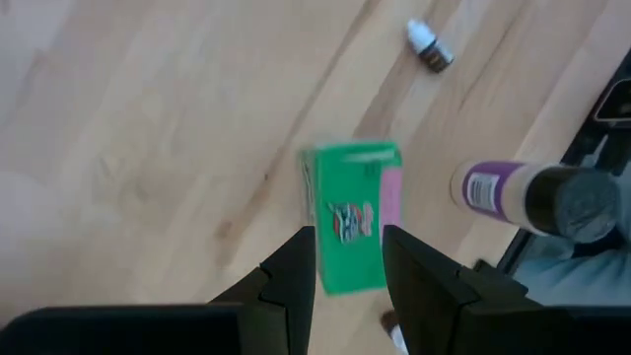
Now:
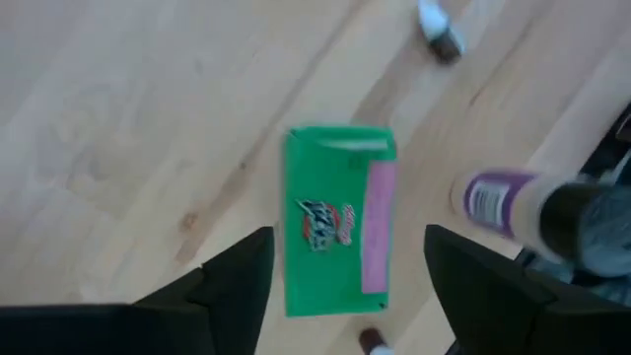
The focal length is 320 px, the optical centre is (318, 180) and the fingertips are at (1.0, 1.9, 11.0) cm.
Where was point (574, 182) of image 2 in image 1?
[554, 167]
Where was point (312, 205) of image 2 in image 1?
[339, 207]
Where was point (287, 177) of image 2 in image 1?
[317, 187]
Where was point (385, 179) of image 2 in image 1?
[395, 181]
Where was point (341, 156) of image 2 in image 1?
[358, 167]
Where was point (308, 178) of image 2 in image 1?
[333, 187]
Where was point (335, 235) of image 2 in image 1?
[359, 229]
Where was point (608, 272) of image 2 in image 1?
[584, 241]
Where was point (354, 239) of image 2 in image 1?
[374, 231]
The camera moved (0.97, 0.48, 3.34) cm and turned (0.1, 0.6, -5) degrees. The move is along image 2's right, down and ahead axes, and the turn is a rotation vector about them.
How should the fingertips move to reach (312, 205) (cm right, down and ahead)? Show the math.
Match in image 1: (339, 207)
Lens distortion: small
Without the rotation = (339, 207) rotated by (-0.1, -0.6, 5) degrees = (333, 209)
Parallax in x = 333 - 312 = 21 px
Pixels from centre = 333 - 318 = 15 px
Depth = (focal length * move right - pixels from centre * move ahead) / parallax = (320 * 0.97 - 15 * 3.34) / 21 = (310.4 - 50.1) / 21 = 260.3 / 21 = 12.4 cm
Right of the camera = (x - centre x) * depth / focal length = (312 - 318) * 12.4 / 320 = -0.2 cm
Down from the camera = (y - centre y) * depth / focal length = (205 - 180) * 12.4 / 320 = 1.0 cm
Offset = (right, down, depth) - fingertips = (-0.2, 1.0, 12.4) - (1.0, 1.9, 11.0) = (-1.2, -0.9, 1.4) cm
Between the fingers? no
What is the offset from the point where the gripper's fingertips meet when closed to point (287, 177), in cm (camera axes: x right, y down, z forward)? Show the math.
Match in image 1: (317, 187)
Lens distortion: small
Without the rotation = (317, 187) rotated by (-0.1, -0.6, 5) degrees = (313, 187)
Parallax in x = 313 - 287 = 26 px
Pixels from centre = 313 - 318 = -5 px
Depth = (focal length * move right - pixels from centre * move ahead) / parallax = (320 * 0.97 - (-5) * 3.34) / 26 = (310.4 - (-16.7)) / 26 = 327.1 / 26 = 12.6 cm
Right of the camera = (x - centre x) * depth / focal length = (287 - 318) * 12.6 / 320 = -1.2 cm
Down from the camera = (y - centre y) * depth / focal length = (177 - 180) * 12.6 / 320 = -0.1 cm
Offset = (right, down, depth) - fingertips = (-1.2, -0.1, 12.6) - (1.0, 1.9, 11.0) = (-2.2, -2.0, 1.6) cm
Between the fingers? no
